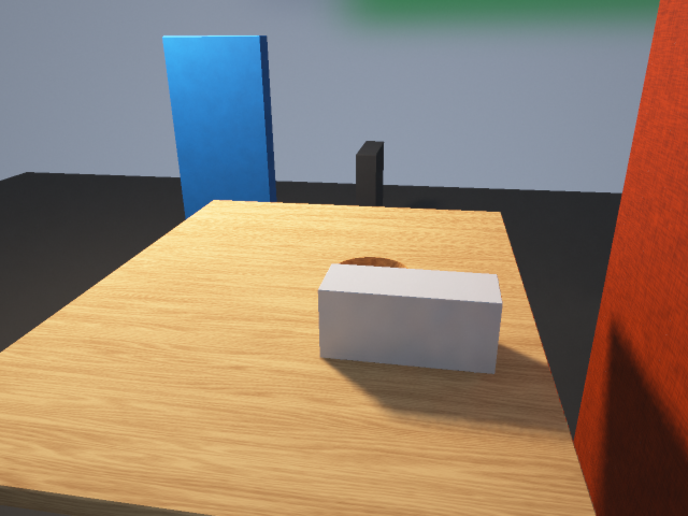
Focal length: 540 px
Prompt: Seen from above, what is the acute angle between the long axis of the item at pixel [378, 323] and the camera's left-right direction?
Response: 11°

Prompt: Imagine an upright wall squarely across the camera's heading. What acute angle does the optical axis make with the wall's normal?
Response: 23°

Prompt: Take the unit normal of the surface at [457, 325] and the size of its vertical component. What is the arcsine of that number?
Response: 0°

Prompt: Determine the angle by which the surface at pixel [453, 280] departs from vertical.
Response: 90°

